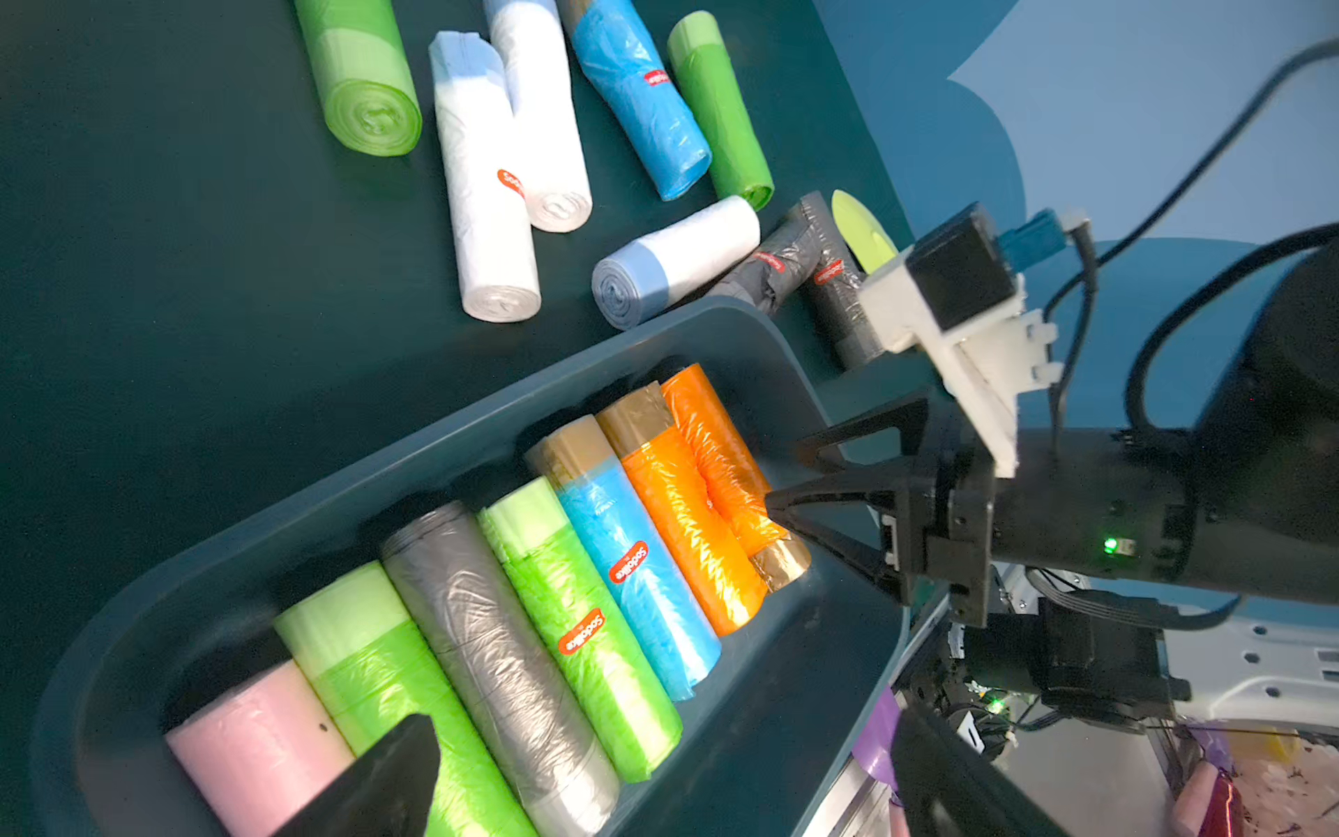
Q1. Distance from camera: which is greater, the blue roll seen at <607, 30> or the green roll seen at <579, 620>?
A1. the blue roll

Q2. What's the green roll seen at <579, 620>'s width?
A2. 1.5 inches

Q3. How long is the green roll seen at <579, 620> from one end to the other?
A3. 5.6 inches

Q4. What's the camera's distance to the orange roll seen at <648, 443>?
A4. 10.5 inches

